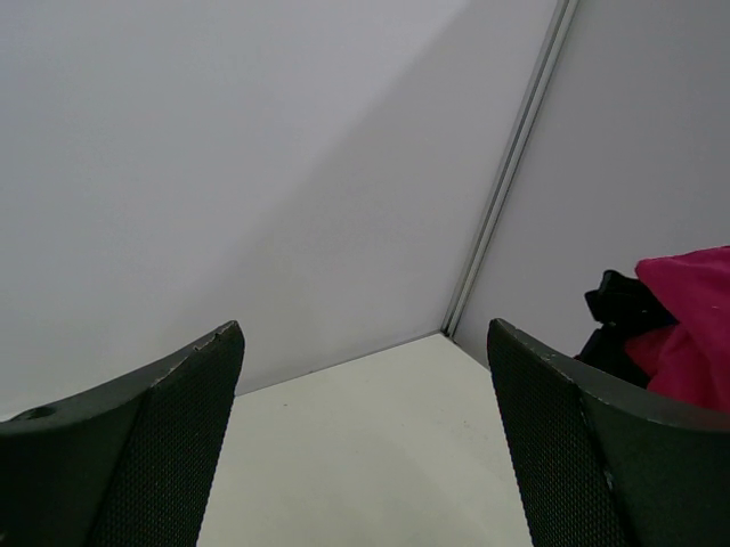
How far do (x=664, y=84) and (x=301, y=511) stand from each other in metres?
0.827

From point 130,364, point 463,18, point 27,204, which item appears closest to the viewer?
point 27,204

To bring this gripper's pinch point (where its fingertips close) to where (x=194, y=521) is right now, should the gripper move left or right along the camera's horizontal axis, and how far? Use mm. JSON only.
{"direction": "left", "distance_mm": 41}

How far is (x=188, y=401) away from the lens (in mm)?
105

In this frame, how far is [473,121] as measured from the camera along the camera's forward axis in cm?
78.0

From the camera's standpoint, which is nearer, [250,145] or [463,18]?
[250,145]

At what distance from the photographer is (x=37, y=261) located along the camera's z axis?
443 millimetres

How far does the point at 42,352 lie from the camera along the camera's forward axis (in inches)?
19.27

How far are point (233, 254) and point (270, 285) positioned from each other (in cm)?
8.8

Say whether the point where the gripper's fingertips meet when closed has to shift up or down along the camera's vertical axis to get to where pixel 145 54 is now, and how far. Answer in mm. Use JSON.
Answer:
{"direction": "up", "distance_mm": 229}

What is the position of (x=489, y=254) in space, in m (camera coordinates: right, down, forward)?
(0.263, -0.049, 0.971)

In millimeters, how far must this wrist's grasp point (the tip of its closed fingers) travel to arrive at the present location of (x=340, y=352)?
715

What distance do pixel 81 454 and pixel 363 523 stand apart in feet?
1.895

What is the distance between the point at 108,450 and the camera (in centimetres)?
7.3

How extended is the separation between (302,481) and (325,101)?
502mm

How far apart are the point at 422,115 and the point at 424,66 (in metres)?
0.072

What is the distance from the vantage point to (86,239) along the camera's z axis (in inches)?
18.21

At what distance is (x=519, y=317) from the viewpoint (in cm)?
91.2

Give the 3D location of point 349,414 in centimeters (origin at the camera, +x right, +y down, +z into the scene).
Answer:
(-3.2, 22.5, 73.0)

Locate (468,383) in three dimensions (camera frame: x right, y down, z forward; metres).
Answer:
(0.197, 0.211, 0.882)

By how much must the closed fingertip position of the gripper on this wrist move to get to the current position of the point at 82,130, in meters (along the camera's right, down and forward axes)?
(-0.267, -0.156, 0.265)

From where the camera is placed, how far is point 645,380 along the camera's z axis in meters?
0.219

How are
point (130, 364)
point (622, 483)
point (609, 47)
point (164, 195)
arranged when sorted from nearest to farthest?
point (622, 483), point (164, 195), point (130, 364), point (609, 47)

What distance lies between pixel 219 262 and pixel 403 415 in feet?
1.311

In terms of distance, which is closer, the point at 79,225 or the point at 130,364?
the point at 79,225

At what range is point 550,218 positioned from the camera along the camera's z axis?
2.828 feet

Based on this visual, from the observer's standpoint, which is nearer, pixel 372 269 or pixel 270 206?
pixel 270 206
